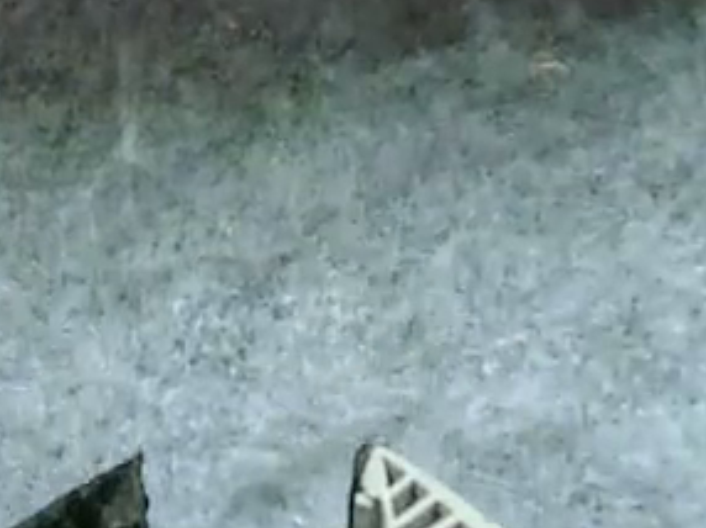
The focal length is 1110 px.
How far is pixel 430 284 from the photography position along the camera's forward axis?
0.149 metres

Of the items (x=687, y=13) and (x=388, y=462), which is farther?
(x=687, y=13)

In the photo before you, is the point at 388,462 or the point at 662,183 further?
the point at 662,183

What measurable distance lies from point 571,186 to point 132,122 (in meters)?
0.060

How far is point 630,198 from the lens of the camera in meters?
0.152

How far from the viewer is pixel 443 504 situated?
0.387ft

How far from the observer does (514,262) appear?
150mm

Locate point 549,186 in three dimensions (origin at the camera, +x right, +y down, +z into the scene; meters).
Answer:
(0.026, -0.010, 0.153)

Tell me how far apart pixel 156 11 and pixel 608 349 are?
0.253 ft

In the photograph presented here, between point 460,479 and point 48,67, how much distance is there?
81 mm

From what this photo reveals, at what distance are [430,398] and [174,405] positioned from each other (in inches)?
1.32

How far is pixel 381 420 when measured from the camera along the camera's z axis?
145mm

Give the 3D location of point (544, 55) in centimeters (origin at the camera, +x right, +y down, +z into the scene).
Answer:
(2.5, -2.8, 15.7)

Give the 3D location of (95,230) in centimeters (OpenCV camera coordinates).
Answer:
(-3.5, -0.5, 15.1)

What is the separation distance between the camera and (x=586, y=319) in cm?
14.8

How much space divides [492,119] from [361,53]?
20mm

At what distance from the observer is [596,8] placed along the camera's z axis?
0.521ft

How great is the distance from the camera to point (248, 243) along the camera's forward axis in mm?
151

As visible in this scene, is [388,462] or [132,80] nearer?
[388,462]

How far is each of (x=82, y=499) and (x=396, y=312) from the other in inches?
1.97

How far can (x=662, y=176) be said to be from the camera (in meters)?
0.153
